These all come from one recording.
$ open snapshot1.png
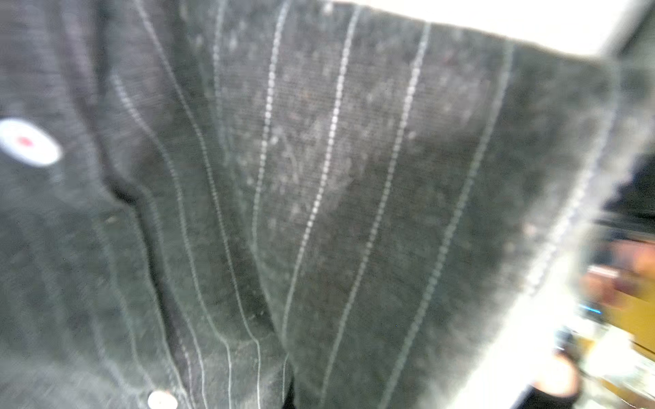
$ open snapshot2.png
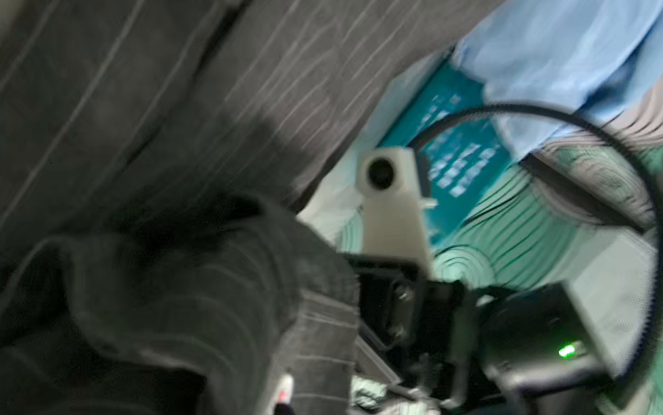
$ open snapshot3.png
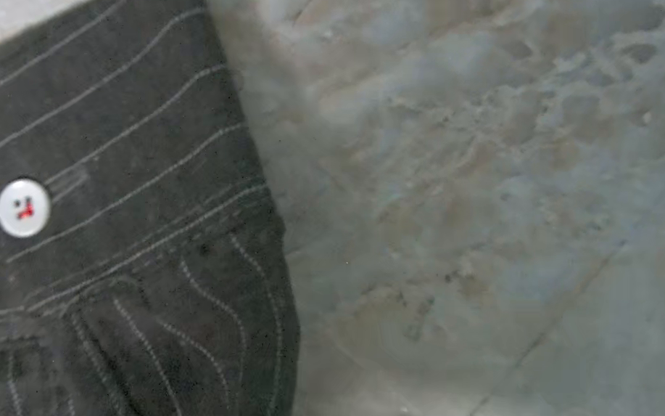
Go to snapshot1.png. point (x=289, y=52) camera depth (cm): 5.1
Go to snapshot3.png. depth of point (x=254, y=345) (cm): 10.0
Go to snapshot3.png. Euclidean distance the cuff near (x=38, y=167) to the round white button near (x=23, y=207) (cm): 0.9
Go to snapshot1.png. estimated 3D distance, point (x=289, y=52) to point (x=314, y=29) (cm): 0.7
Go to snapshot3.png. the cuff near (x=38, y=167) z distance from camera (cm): 9.5
